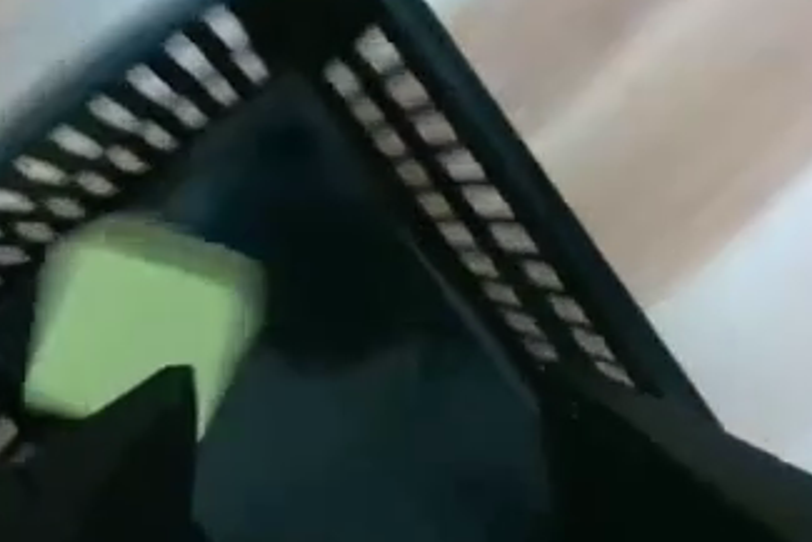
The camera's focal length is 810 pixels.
Question: What is the two-direction offset between the gripper axis and the matte green cube at (x=131, y=323) (cm)?
Answer: 3.5 centimetres left, 0.3 centimetres up

Question: What horizontal-and-vertical displacement aligns the gripper with the slotted black bin at (x=308, y=178) (cm)?
Answer: 0.7 centimetres left, 1.7 centimetres up

Question: Tell me how much farther the gripper must advance to line up with the slotted black bin at (x=308, y=178). (Unit: cm)
Answer: approx. 5.6 centimetres

Question: How far past the fingertips, in the pointing direction, is the matte green cube at (x=131, y=323) (cm)?
Answer: approx. 1.9 centimetres

